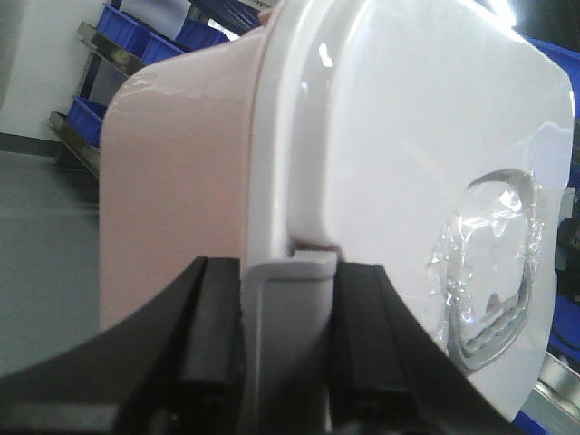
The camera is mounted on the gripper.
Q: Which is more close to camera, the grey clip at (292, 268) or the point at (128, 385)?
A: Depth-wise, of the grey clip at (292, 268) and the point at (128, 385), the nearer is the point at (128, 385).
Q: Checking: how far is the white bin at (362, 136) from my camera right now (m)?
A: From the lens, the white bin at (362, 136) is about 0.122 meters away.
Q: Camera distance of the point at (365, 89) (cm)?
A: The point at (365, 89) has a depth from the camera of 11.8 centimeters.
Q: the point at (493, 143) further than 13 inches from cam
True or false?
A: false
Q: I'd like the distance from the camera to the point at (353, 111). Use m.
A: From where the picture was taken, the point at (353, 111) is about 0.115 meters away.
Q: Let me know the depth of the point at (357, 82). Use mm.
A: The point at (357, 82) appears at a camera distance of 115 millimeters.
